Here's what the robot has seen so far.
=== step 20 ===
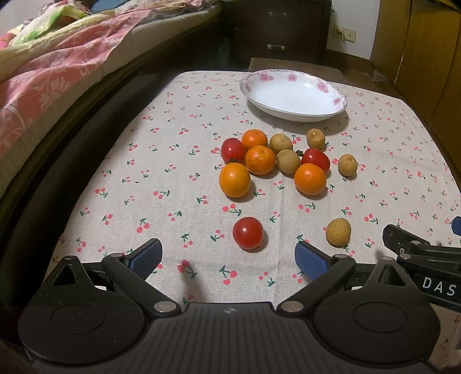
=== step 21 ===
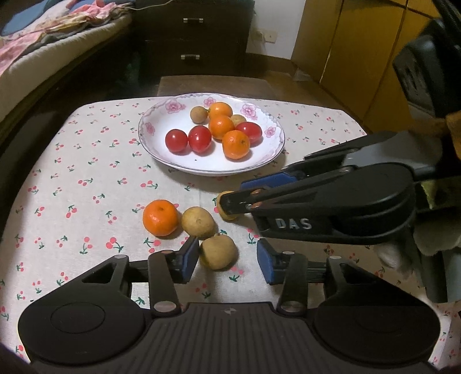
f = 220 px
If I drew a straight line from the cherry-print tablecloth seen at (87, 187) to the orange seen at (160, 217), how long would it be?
~109 mm

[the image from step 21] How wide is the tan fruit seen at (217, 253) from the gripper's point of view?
~27 mm

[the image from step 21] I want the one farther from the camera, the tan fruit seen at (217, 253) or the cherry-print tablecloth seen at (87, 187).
the cherry-print tablecloth

